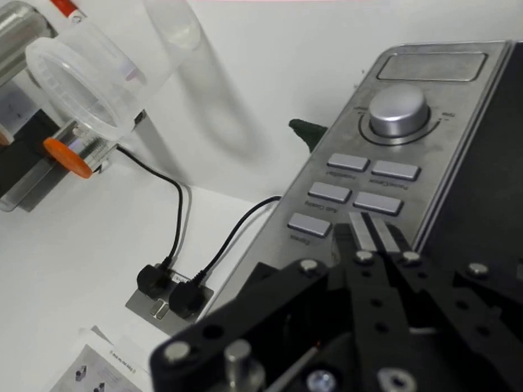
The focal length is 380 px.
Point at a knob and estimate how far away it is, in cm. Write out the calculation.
Pixel: (398, 110)
Opposite edges: (370, 121), (425, 101)
Apparent span = √((425 - 370)² + (121 - 101)²) = 59 px
Actual span ≈ 3.0 cm
Depth = focal length · actual span / apparent span = 380 · 3.0 / 59 = 19.3 cm
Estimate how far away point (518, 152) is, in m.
0.176
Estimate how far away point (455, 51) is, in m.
0.236
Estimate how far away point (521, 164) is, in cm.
17.2
